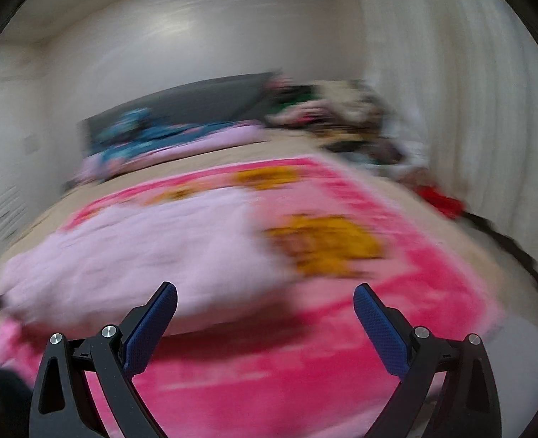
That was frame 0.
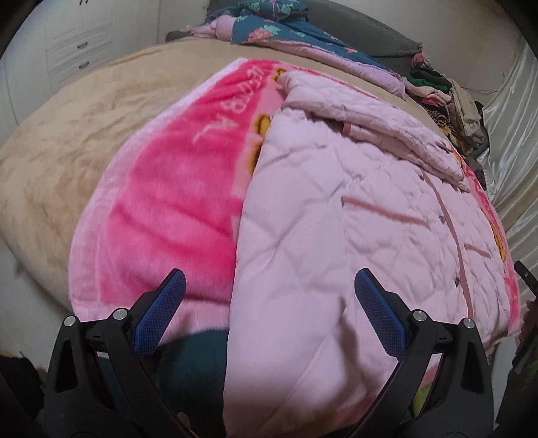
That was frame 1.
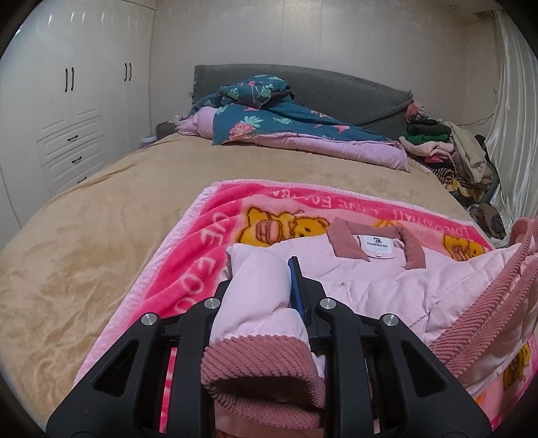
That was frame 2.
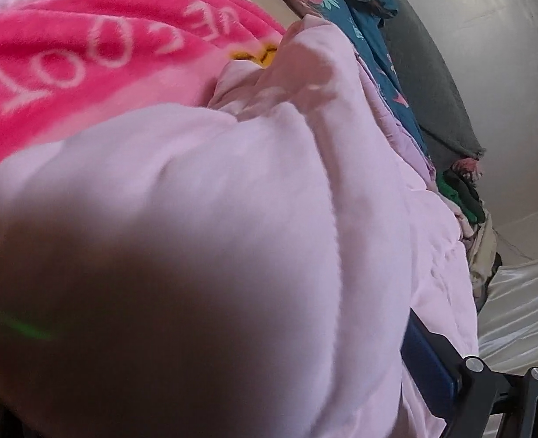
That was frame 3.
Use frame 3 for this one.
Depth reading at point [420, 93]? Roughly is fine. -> about 5 ft
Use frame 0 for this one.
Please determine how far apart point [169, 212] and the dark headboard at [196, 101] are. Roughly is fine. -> about 7 ft
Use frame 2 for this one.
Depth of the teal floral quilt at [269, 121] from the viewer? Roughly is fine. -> about 4 ft
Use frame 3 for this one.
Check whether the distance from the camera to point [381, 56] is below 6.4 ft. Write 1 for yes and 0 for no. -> 1
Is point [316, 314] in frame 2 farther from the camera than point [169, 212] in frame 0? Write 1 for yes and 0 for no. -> 0
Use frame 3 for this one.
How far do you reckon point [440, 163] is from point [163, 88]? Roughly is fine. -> about 7 ft
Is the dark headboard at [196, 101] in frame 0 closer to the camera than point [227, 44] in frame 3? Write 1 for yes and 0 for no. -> 0
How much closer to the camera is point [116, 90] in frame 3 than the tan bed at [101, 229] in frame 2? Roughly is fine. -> 1 ft
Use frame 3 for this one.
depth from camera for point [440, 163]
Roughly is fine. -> about 6 ft
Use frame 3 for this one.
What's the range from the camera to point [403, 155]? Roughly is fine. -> about 3 ft
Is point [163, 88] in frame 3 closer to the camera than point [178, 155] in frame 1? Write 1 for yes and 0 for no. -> 1
